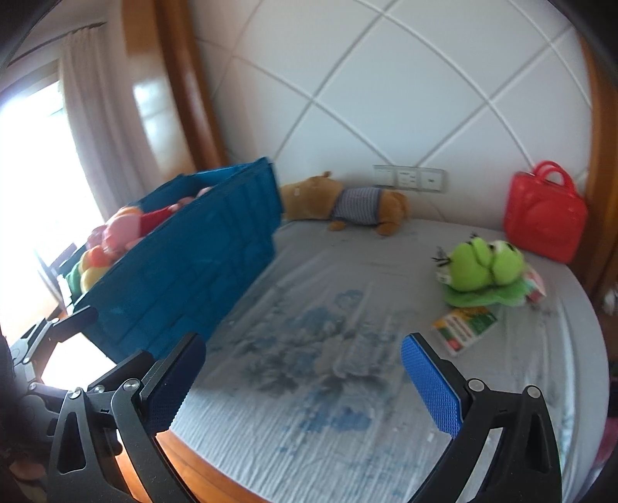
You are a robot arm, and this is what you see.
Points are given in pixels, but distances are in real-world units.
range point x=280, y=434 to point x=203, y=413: 6.6 inches
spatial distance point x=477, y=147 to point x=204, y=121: 40.1 inches
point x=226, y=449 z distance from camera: 12.6 inches
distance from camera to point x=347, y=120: 27.4 inches
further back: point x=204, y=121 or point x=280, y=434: Point x=204, y=121
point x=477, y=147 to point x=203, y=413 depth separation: 6.3 inches
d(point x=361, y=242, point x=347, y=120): 16.6 inches
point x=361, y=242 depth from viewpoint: 28.2 inches
